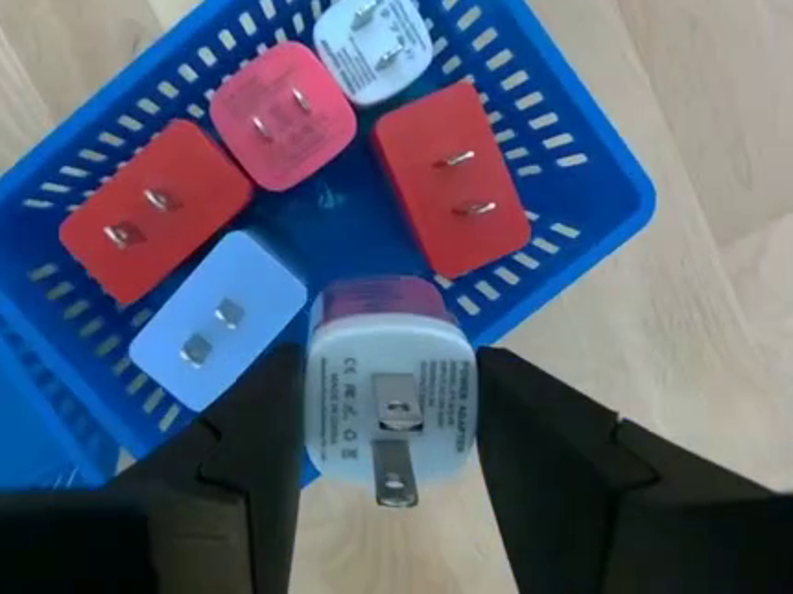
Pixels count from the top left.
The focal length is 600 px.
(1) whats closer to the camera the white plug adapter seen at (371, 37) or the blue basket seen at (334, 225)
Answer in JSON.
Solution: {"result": "white plug adapter"}
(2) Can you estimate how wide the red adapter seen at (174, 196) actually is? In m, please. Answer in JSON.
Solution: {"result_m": 0.027}
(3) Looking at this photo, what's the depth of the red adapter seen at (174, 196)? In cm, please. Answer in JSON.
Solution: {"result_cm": 15.0}
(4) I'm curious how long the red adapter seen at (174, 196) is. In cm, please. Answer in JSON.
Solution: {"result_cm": 4.6}
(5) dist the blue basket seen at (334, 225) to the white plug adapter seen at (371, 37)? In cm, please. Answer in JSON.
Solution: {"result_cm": 6.7}
